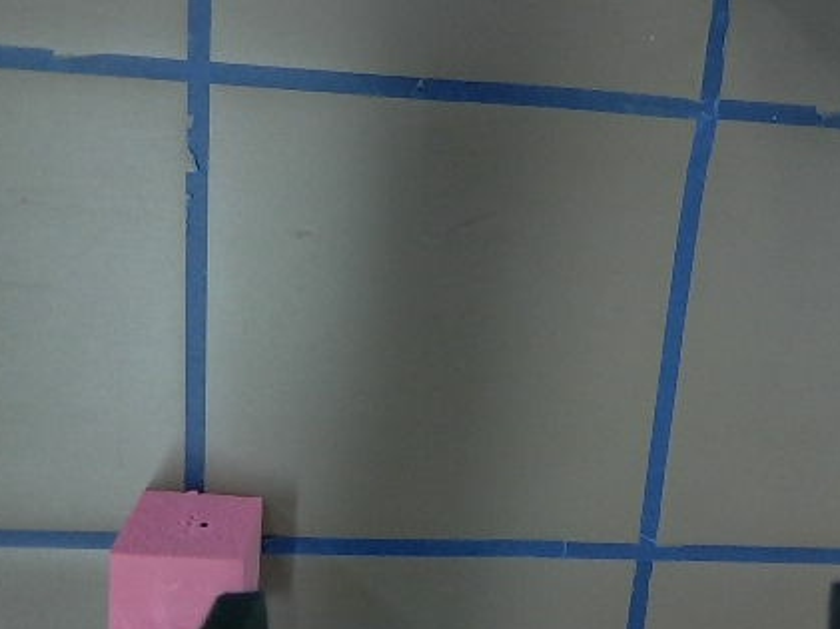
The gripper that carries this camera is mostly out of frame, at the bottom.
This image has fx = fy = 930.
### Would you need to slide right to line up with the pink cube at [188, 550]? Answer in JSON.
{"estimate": false}

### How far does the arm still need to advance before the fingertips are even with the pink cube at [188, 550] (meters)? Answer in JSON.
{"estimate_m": 0.249}

